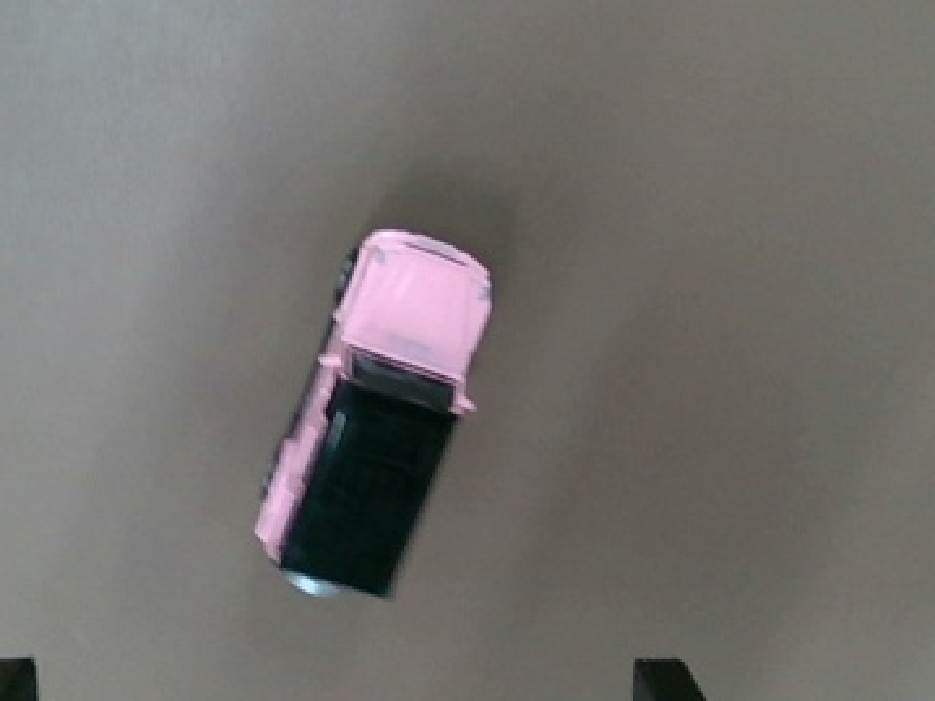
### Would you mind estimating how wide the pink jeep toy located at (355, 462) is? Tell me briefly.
Width-wise, the pink jeep toy located at (355, 462) comes in at 5.3 centimetres.

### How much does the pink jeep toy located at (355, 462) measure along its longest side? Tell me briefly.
Physically, the pink jeep toy located at (355, 462) is about 12.8 centimetres in length.

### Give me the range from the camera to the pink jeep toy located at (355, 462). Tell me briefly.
The pink jeep toy located at (355, 462) lies at roughly 33.6 centimetres from the camera.

